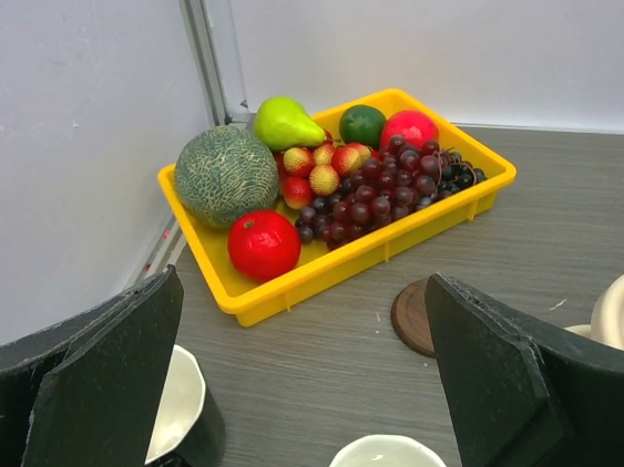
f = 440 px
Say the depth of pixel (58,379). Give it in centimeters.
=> about 7.5 cm
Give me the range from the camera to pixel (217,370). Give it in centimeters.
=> about 41.8 cm
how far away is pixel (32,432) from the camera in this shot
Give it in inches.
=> about 2.7 in
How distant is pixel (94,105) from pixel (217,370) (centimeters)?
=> about 30.9 cm
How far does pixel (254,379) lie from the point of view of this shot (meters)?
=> about 0.409 m
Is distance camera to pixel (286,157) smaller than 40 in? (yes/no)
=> yes
